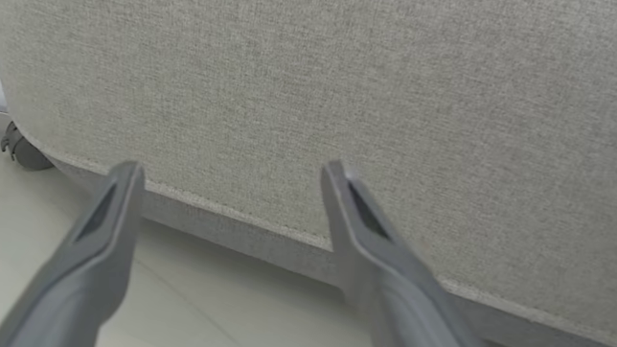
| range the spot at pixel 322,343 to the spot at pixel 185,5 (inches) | 11 |
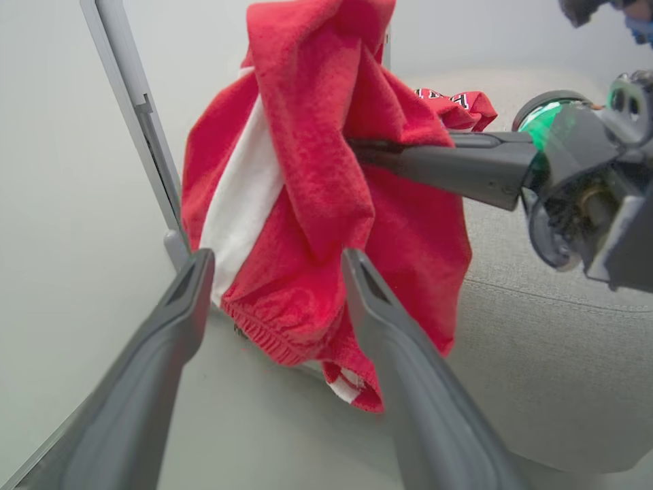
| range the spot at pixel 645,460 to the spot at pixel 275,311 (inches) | 25 |
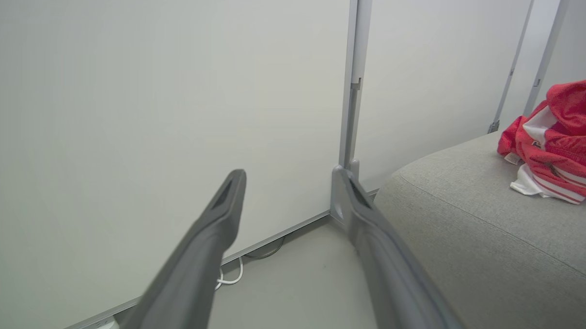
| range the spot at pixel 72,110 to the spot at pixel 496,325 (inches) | 29 |
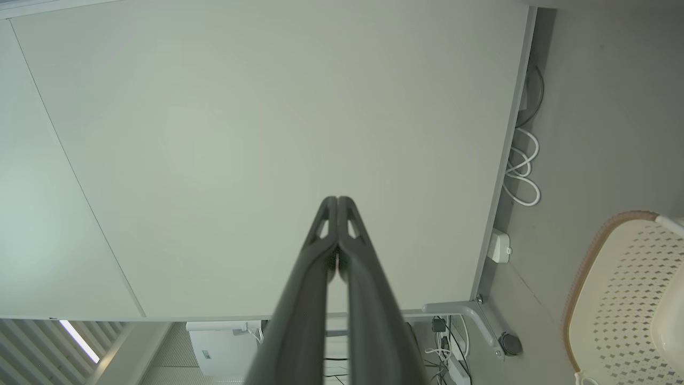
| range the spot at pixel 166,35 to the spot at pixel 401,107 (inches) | 21 |
